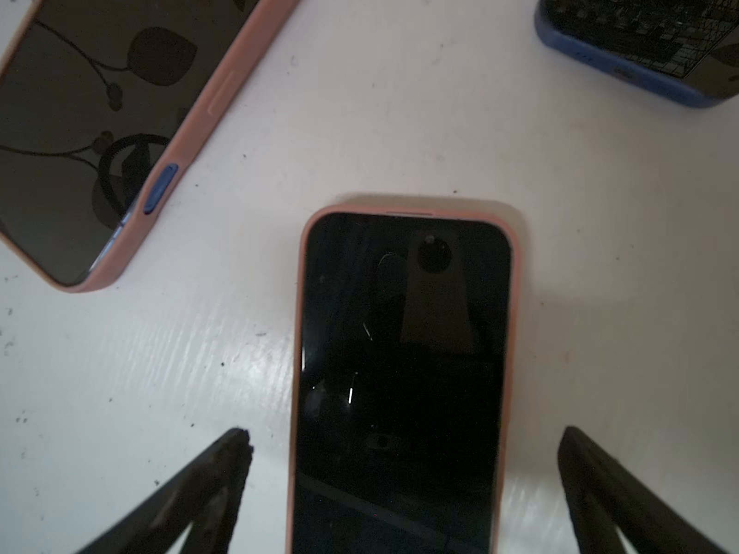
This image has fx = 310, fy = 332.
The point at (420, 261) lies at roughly 10.3 cm from the camera.
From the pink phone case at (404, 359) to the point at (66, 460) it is 14.7 cm.
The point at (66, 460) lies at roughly 14.3 cm from the camera.
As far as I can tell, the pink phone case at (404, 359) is 10.6 cm from the camera.
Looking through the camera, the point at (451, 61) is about 10.7 cm away.
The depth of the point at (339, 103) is 11.5 cm.
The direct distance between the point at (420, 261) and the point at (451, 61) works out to 6.8 cm.
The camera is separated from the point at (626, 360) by 10.0 cm.
